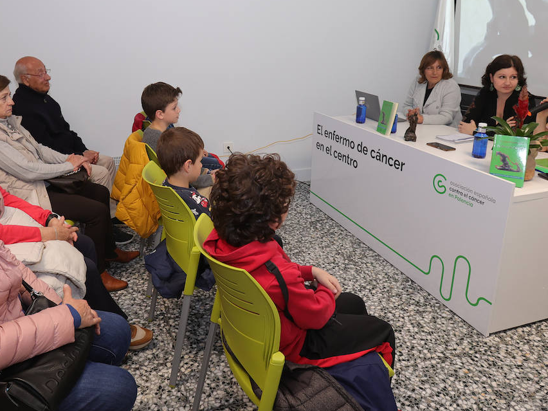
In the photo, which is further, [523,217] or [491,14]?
[491,14]

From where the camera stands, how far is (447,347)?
2.38 m

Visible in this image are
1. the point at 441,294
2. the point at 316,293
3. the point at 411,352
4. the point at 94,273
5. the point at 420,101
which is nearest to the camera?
the point at 316,293

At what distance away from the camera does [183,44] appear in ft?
13.2

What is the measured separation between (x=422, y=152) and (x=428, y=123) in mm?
1085

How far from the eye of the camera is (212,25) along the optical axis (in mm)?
4081

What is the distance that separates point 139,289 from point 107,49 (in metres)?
2.13

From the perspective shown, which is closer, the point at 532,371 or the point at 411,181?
the point at 532,371

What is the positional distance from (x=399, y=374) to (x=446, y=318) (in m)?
0.57

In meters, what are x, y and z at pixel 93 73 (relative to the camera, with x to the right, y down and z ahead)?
(-1.46, -1.08, 3.75)

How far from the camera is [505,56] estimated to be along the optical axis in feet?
12.0

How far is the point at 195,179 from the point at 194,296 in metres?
0.66

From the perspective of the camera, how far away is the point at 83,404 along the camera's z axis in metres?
1.20

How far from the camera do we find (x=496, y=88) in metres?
3.70

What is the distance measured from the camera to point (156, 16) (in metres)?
3.86

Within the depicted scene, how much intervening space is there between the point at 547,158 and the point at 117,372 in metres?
2.43

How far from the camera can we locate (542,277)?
8.22 ft

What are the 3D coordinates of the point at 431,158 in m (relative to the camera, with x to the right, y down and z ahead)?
(0.83, -0.25, 2.75)

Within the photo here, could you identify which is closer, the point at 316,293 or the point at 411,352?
the point at 316,293

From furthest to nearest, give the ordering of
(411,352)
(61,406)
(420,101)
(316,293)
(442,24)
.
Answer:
(442,24) → (420,101) → (411,352) → (316,293) → (61,406)

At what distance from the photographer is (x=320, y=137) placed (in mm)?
3848

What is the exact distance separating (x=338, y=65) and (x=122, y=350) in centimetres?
383

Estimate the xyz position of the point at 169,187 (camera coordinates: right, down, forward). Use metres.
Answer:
(-0.41, -0.07, 1.86)
